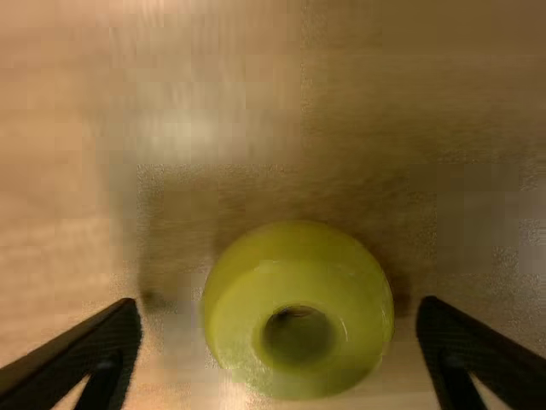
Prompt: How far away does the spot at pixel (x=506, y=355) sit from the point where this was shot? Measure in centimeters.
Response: around 6.1 cm

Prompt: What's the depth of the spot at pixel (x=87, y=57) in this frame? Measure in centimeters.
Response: around 7.7 cm

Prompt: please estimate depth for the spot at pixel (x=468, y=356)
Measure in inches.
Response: around 2.5 in

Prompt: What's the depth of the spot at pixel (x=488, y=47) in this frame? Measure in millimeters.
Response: around 75 mm

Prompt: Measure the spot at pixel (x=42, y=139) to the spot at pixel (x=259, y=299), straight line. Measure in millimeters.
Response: around 68 mm

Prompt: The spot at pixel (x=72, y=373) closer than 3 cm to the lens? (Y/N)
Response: N

